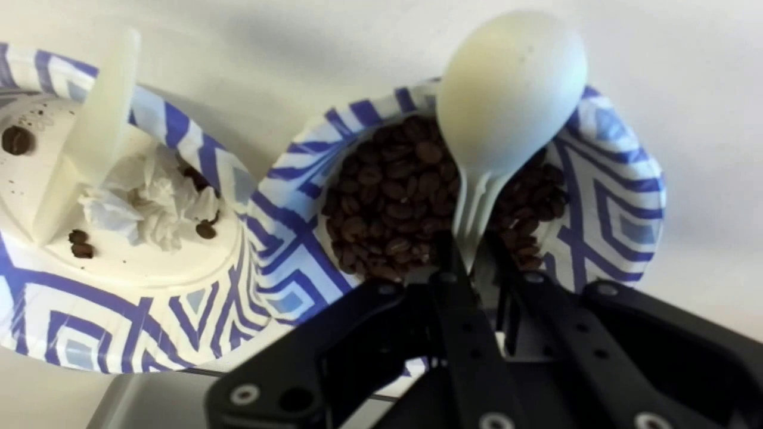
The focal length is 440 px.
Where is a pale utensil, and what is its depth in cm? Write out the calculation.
Position in the image: (108, 113)
Opposite edges: (70, 130), (119, 151)
Size in pixels = sqrt((119 - 70)^2 + (151 - 130)^2) = 53 px
Actual size: about 1.4 cm
Depth = focal length * actual size / size in pixels = 440 * 1.4 / 53 = 11.6 cm
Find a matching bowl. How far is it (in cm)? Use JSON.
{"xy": [197, 325], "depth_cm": 19.9}
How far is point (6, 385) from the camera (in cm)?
28.6
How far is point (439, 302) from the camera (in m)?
0.11
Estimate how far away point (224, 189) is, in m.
0.14
